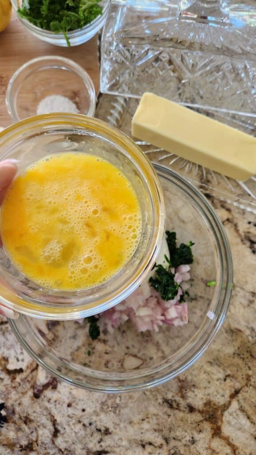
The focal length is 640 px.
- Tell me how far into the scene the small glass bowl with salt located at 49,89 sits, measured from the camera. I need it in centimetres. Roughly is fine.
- 59 centimeters
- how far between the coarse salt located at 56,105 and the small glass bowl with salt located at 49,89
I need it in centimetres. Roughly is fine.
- 2 centimeters
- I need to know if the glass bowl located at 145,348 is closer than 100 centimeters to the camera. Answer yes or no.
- yes
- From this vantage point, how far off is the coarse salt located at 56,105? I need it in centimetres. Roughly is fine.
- 58 centimeters
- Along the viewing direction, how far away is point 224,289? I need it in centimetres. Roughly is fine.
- 54 centimeters
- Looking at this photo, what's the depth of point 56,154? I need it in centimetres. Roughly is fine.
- 50 centimeters
